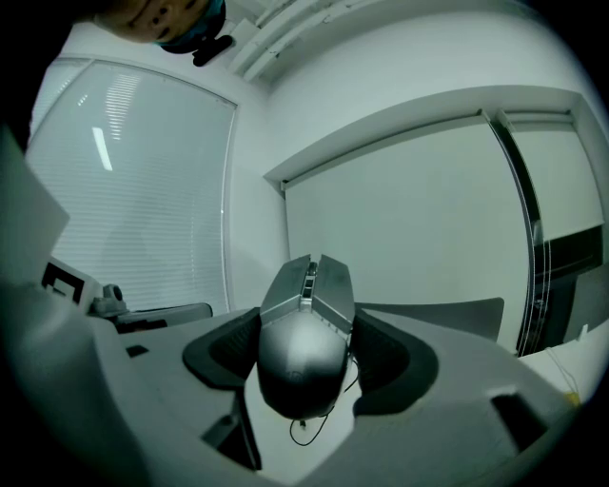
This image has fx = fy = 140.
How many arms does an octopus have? An octopus has eight arms.
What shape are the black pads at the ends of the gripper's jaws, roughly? Curved, like wide wedges
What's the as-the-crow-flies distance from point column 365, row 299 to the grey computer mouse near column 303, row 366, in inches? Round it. 25
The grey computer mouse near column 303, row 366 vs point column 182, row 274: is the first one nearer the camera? Yes
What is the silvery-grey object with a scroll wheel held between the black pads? A computer mouse
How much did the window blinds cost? The photo doesn't show what the blinds cost, so I can't tell.
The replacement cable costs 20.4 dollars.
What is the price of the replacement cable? The replacement cable costs 20.4 dollars.
